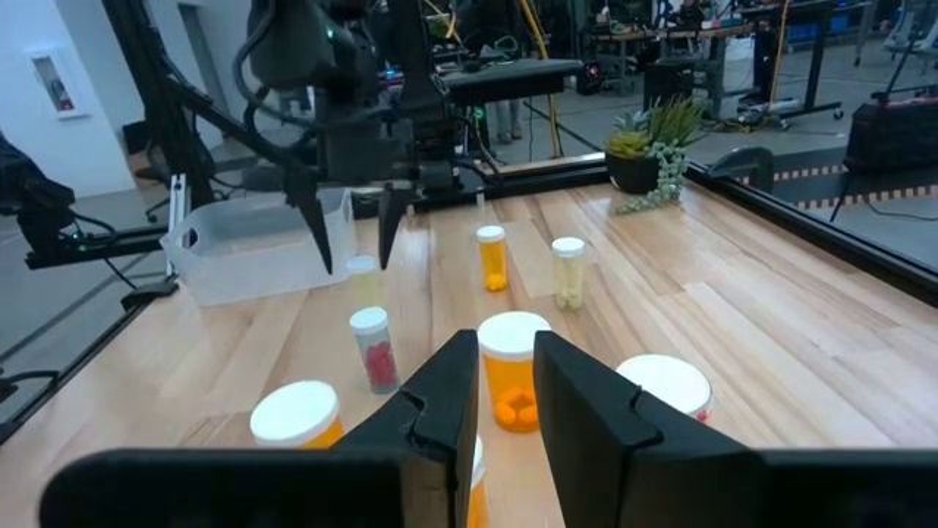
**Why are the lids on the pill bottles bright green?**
The lids aren't green; they are white.

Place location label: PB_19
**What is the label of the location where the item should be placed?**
The item should be placed at the location labelled PB_19.

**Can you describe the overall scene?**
A robot workspace with a light wood tabletop holds several white-capped bottles, some orange and some clear. A clear plastic bin and another robot arm are toward the back left, and a potted plant sits at the back right. Behind the table is a workshop-like room with desks, cables and equipment.

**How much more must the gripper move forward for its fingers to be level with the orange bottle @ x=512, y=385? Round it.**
I'd say 15 centimetres.

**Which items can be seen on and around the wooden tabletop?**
Capped bottles, clear plastic bin, potted plant, robot arms, black gripper fingers

